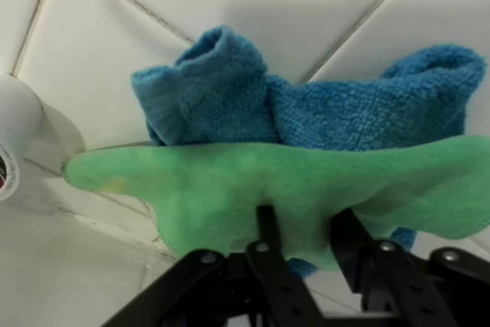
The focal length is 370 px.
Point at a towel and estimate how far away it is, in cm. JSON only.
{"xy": [295, 184], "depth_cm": 14.8}
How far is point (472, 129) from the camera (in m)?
0.190
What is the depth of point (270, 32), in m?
0.159
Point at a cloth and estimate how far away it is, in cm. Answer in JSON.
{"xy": [326, 114], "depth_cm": 15.8}
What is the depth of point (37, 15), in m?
0.156
